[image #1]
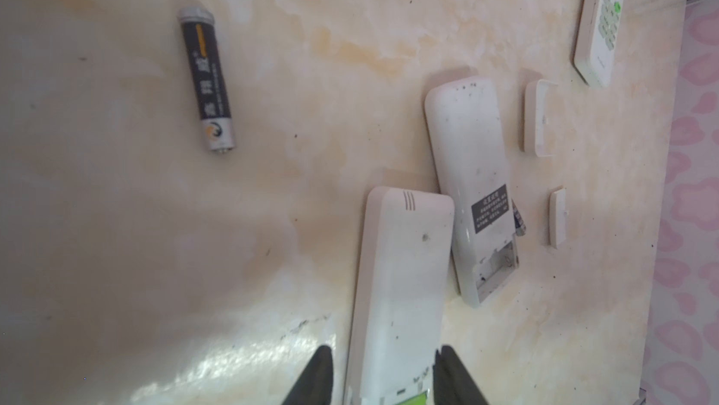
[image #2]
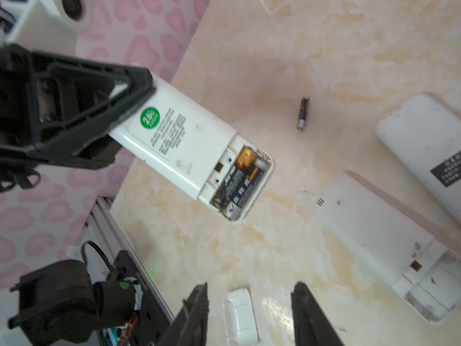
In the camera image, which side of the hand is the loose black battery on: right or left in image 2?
right

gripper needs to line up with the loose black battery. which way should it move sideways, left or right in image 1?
left

